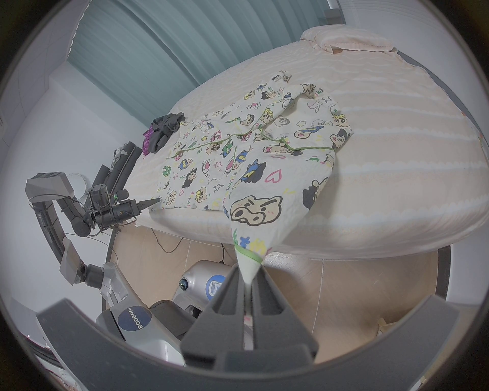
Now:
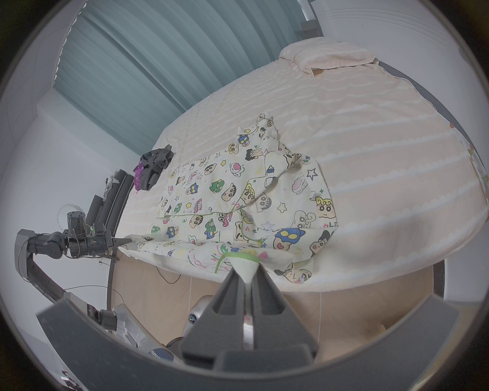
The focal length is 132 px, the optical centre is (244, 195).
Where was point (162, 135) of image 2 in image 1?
[175, 106]
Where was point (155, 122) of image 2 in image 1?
[169, 95]
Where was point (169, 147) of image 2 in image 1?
[181, 113]
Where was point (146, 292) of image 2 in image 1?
[143, 261]
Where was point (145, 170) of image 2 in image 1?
[155, 133]
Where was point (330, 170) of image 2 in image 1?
[346, 118]
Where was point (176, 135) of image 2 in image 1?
[190, 104]
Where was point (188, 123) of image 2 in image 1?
[202, 93]
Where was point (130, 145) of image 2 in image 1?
[141, 118]
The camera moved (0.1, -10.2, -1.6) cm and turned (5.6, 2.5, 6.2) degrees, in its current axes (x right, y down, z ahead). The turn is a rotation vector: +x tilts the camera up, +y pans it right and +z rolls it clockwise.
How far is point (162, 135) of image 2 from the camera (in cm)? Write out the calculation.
Same point in image 1: (175, 106)
Lens distortion: too large to triangulate
Estimated depth ≈ 128.1 cm
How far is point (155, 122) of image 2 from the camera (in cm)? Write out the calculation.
Same point in image 1: (169, 95)
Lens distortion: too large to triangulate
Estimated depth ≈ 158.9 cm
